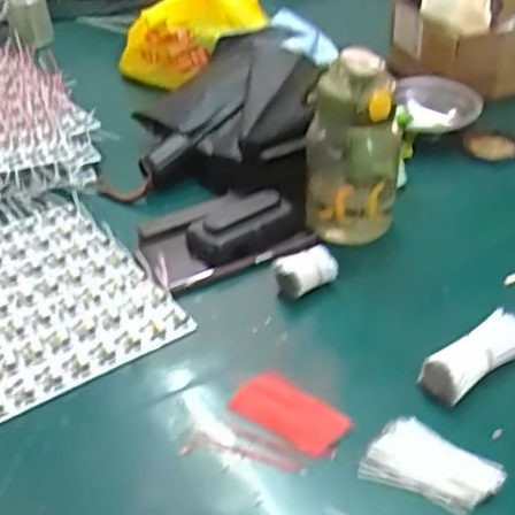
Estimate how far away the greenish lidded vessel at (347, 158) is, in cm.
64.9
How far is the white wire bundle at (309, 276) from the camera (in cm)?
62.2
